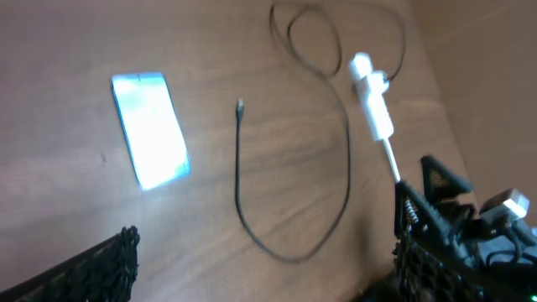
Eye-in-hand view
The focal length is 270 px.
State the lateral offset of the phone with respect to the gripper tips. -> Left 170 mm.
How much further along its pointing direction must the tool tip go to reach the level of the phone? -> 299 mm.
